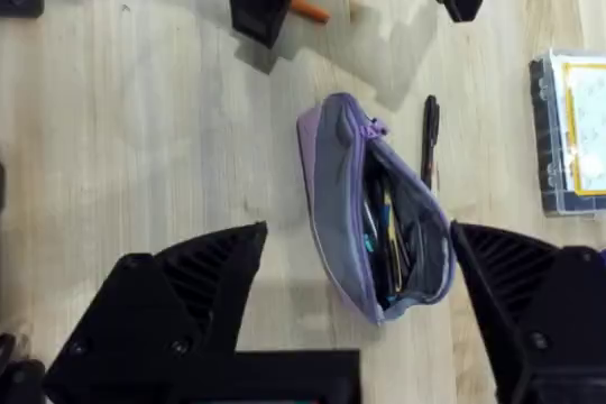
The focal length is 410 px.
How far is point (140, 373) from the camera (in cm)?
9.9
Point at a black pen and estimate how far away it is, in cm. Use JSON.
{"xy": [431, 125], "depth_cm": 45.6}
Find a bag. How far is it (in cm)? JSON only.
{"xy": [343, 147], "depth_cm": 35.4}
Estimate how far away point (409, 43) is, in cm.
46.8
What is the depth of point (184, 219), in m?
0.387
